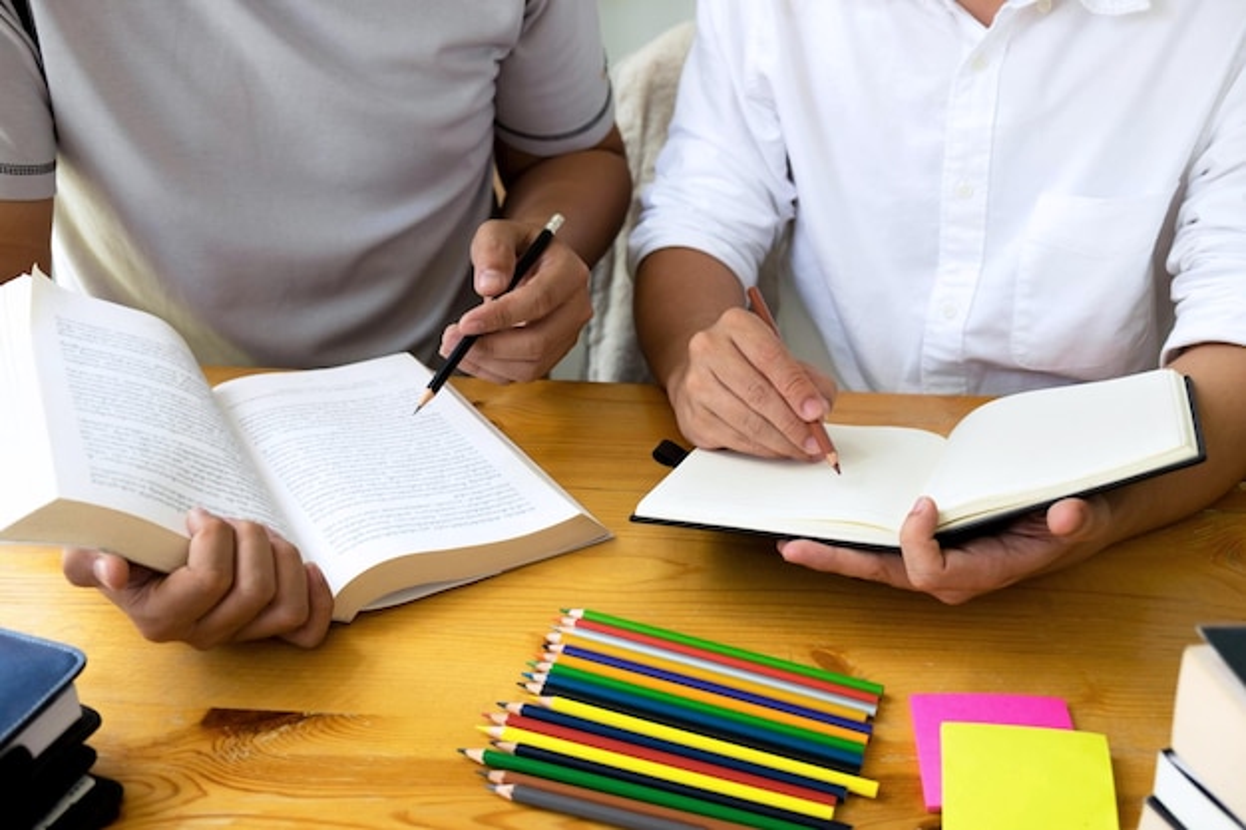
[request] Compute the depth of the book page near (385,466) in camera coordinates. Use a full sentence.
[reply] From where the picture was taken, the book page near (385,466) is about 1.04 m away.
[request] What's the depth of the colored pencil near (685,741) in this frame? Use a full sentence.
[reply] The z-distance from the camera to the colored pencil near (685,741) is 0.87 m.
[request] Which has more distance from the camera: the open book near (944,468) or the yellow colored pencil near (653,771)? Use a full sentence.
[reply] Given the yellow colored pencil near (653,771) and the open book near (944,468), the farther one from the lens is the open book.
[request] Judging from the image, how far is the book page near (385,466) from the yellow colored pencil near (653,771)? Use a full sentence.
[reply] The distance separating the book page near (385,466) and the yellow colored pencil near (653,771) is roughly 0.27 m.
